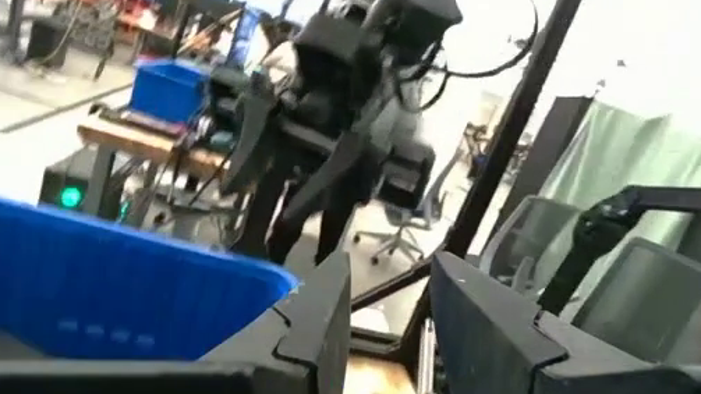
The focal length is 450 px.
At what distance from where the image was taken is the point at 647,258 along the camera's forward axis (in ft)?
6.860

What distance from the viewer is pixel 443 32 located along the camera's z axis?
35.0 cm

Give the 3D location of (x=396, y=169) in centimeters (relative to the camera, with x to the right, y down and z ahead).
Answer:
(3.7, -2.2, 36.1)

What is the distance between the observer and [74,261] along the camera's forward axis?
21.76 inches

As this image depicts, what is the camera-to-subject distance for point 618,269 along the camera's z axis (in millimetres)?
2210

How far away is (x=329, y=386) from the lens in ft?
0.249

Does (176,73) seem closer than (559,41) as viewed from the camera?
No

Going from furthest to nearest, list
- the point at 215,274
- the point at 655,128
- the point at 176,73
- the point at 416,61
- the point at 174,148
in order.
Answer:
the point at 655,128 > the point at 176,73 > the point at 174,148 > the point at 215,274 > the point at 416,61

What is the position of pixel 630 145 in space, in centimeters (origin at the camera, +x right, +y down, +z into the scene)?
(181.7, -33.4, 287.8)

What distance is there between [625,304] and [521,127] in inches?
71.13

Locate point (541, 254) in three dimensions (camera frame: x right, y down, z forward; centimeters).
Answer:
(125.3, 37.5, 293.4)

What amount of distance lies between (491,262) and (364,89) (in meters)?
2.689

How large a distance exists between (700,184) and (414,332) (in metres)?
2.145

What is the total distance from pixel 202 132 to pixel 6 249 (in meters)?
1.288

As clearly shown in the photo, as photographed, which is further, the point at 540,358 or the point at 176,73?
the point at 176,73

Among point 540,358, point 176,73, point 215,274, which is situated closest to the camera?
point 540,358

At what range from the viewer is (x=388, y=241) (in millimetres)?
3581

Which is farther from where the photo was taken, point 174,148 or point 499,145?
point 174,148

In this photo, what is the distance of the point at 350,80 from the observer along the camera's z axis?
338mm

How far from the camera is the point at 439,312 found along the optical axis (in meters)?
0.096

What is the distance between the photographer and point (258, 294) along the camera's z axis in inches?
23.75

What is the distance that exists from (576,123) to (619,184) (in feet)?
1.735

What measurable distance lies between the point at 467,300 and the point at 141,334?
0.619 metres
